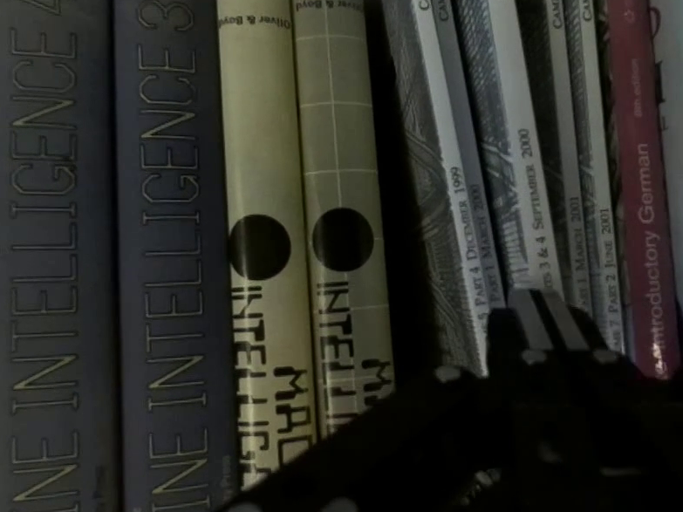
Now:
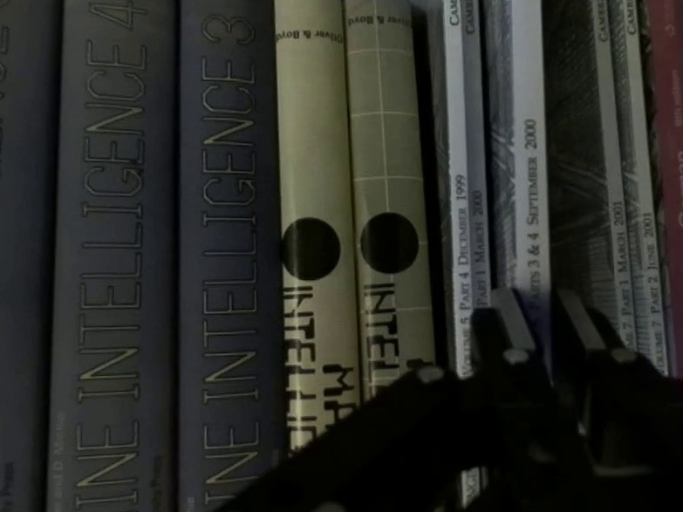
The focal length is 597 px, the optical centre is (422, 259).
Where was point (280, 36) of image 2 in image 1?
[222, 22]
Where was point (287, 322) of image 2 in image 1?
[236, 324]
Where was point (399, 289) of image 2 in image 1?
[354, 287]
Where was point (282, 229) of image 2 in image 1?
[228, 227]
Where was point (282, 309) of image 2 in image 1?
[230, 310]
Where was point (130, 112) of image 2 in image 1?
[60, 104]
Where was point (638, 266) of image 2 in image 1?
[596, 264]
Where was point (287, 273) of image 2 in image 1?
[235, 273]
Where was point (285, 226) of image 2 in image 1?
[232, 223]
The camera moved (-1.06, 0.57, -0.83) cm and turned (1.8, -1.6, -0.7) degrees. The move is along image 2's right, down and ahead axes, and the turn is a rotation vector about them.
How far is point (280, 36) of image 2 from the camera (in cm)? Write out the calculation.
Match in image 1: (222, 22)
Lens distortion: small
With the camera's turn undone = (222, 22) rotated by (-1.8, 1.6, 0.7) degrees = (245, 43)
Disparity in x = 245 − 280 = -35 px
Pixels from centre = 245 − 422 = -177 px
Depth = (focal length × move right − pixels from centre × move ahead) ÷ disparity = (597 × (-1.06) − (-177) × (-0.83)) ÷ (-35) = (-632.82 − 146.91) ÷ (-35) = -779.73 ÷ (-35) = 22.3 cm
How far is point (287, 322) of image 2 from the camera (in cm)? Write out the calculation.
Match in image 1: (236, 324)
Lens distortion: small
With the camera's turn undone = (236, 324) rotated by (-1.8, 1.6, 0.7) degrees = (253, 340)
Disparity in x = 253 − 287 = -34 px
Pixels from centre = 253 − 422 = -169 px
Depth = (focal length × move right − pixels from centre × move ahead) ÷ disparity = (597 × (-1.06) − (-169) × (-0.83)) ÷ (-34) = (-632.82 − 140.27) ÷ (-34) = -773.09 ÷ (-34) = 22.7 cm
